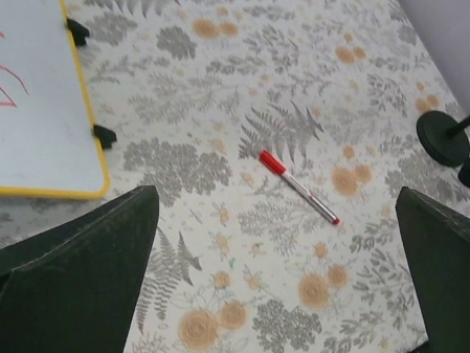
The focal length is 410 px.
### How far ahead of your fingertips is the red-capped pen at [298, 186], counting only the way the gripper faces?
23.4 centimetres.

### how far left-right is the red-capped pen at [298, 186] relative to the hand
Right: 2.3 centimetres.

